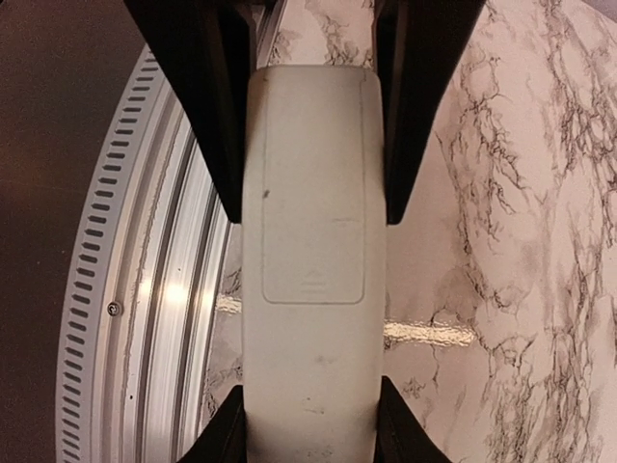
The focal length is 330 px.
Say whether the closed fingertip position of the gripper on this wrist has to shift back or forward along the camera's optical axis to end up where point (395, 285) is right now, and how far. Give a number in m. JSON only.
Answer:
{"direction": "forward", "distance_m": 0.130}

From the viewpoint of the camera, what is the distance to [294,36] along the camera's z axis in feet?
0.876

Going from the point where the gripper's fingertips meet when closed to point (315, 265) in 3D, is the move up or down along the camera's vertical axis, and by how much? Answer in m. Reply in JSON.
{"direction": "up", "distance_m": 0.043}

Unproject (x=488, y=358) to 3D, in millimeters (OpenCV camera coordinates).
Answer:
(142, 98, 213)

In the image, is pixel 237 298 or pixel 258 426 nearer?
pixel 258 426

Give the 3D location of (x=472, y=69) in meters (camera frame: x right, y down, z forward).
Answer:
(0.165, -0.153, 0.266)

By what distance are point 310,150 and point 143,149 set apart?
0.699ft

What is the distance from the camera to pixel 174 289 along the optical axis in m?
0.220

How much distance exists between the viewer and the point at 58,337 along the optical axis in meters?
0.209

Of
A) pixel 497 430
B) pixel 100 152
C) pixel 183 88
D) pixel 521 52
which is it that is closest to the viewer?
pixel 183 88

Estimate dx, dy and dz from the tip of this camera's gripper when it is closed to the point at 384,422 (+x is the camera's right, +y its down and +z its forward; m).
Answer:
(0.019, -0.003, -0.022)

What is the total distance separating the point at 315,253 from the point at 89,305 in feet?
0.731

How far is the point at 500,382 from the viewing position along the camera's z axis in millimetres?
209

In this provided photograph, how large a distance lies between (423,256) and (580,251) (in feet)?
0.558

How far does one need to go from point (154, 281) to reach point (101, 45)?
0.254 metres

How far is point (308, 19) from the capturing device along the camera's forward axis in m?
0.272

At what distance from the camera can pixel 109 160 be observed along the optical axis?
24.0 cm

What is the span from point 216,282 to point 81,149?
0.172 metres

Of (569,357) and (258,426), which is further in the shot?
(569,357)

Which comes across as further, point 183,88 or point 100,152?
point 100,152

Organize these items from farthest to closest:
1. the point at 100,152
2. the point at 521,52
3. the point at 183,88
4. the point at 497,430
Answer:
the point at 521,52 > the point at 100,152 > the point at 497,430 > the point at 183,88

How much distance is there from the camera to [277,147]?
3.08 inches

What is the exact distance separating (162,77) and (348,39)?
171 millimetres

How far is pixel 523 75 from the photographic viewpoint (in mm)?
269

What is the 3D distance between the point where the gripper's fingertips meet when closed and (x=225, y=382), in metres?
0.137

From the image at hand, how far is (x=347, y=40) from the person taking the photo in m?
0.268

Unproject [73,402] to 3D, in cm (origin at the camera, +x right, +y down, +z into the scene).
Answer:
(-18.3, 13.9, 19.8)
